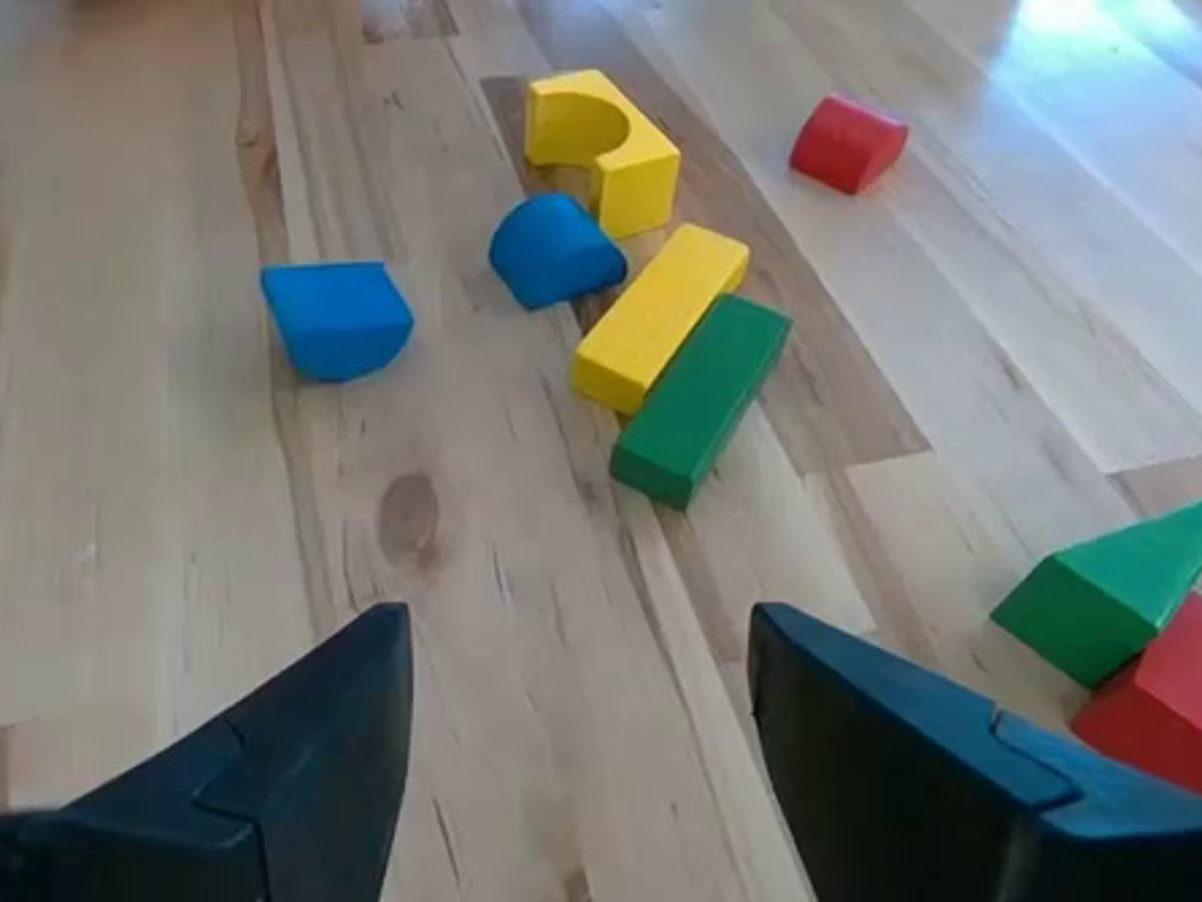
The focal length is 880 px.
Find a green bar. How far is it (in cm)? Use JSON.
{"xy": [706, 395], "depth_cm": 24.8}
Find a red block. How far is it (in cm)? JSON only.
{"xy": [1192, 700], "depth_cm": 18.3}
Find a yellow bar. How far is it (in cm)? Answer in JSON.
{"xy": [660, 314], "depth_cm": 26.7}
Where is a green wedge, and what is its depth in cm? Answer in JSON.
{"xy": [1127, 573], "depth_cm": 19.6}
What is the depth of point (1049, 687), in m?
0.210
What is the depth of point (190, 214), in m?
0.315
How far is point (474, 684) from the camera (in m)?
0.208
